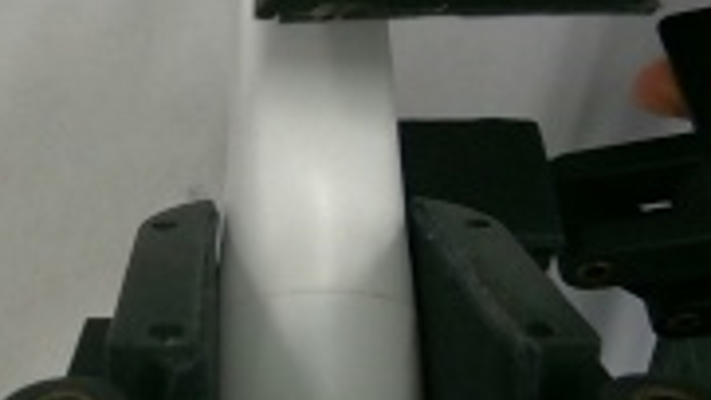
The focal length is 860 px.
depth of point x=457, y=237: 3.4 inches
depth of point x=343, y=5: 3.2 inches
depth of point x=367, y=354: 3.3 inches
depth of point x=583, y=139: 8.5 inches
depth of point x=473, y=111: 8.1 inches
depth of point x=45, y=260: 6.2 inches
